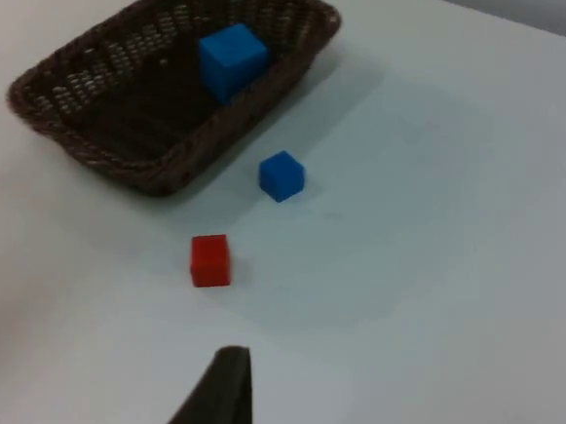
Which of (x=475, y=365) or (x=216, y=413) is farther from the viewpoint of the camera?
(x=475, y=365)

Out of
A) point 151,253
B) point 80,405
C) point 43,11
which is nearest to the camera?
point 80,405

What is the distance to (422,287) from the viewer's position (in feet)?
1.519

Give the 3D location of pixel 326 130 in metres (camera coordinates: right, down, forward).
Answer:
(0.043, -0.081, 0.588)

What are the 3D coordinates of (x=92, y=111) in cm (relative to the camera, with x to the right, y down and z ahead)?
(-18.7, -9.9, 58.6)

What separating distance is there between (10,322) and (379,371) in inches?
10.89

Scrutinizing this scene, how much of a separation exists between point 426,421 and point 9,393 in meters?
0.284

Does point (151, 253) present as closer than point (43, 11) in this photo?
Yes

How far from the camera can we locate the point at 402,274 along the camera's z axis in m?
0.471

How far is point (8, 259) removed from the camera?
48.7cm

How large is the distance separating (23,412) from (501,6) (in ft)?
2.219

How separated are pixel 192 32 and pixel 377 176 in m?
0.280

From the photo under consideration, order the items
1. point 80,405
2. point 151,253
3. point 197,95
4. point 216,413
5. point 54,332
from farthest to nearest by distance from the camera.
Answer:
1. point 197,95
2. point 151,253
3. point 54,332
4. point 80,405
5. point 216,413

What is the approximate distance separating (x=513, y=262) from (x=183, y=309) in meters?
0.263

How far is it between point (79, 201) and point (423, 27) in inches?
17.21

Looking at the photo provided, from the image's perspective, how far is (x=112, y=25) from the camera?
0.589m

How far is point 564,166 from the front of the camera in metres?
0.550

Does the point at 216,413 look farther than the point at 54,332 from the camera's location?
No

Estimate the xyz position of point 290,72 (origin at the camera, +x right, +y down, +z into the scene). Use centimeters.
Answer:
(0.7, -12.9, 55.4)

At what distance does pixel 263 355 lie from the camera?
425 mm

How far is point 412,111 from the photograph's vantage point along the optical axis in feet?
1.983

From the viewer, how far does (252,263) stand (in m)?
0.480

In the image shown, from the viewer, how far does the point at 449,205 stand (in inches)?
20.47
